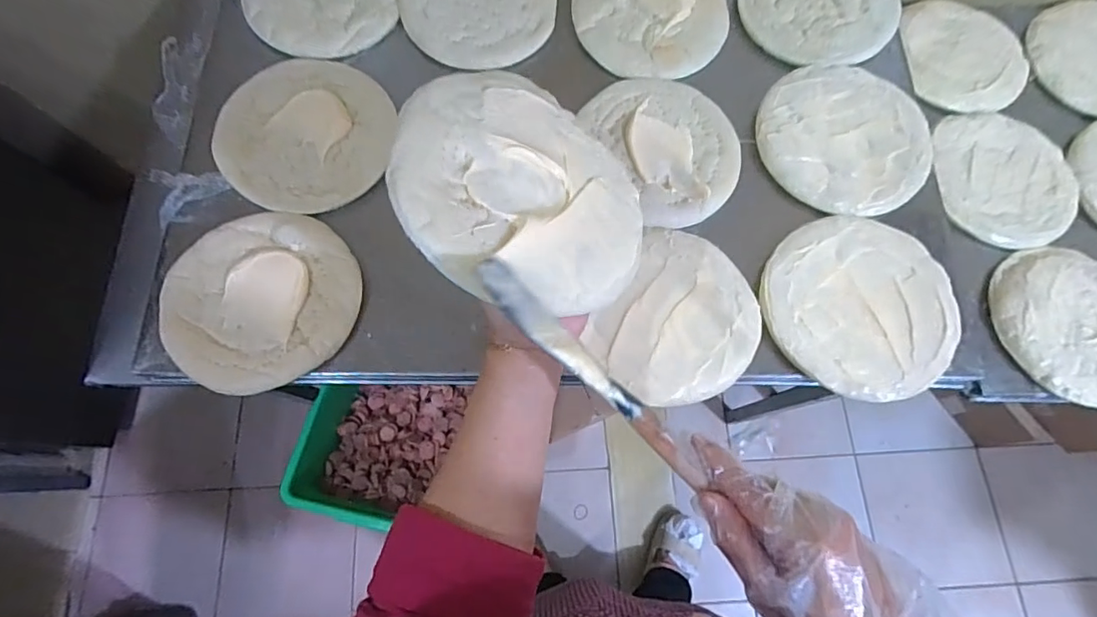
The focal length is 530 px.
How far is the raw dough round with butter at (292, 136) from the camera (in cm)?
61.6
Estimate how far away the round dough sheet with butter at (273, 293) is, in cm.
55.9
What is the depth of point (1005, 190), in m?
0.695
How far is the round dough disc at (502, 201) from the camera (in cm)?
37.2
